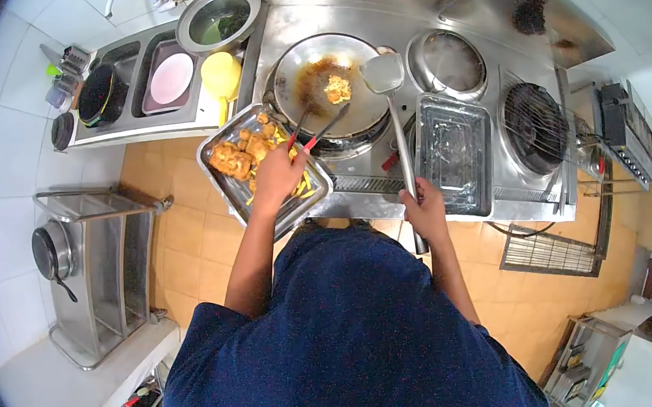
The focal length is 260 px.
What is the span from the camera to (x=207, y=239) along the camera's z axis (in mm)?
1474

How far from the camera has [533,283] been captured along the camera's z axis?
1533mm

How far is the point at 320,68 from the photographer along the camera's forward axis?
69.8 cm

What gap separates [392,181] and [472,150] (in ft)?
0.870

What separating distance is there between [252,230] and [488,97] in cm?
87.9

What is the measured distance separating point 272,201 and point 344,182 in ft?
1.132

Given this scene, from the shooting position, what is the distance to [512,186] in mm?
785

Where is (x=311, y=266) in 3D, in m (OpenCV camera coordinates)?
(-0.028, 0.118, 0.476)

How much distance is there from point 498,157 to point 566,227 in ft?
5.019

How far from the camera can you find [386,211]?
2.396 feet

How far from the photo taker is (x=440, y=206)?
0.450 m

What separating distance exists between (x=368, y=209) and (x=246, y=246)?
378mm

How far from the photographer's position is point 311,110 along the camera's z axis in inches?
28.26

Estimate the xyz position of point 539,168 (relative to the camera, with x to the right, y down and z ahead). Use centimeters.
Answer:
(82.2, -14.4, 75.1)

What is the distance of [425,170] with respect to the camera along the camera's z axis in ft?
2.154

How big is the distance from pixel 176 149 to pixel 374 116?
121.7cm

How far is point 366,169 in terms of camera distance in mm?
760

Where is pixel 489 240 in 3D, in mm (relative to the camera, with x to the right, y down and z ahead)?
(1112, 257, 1512)
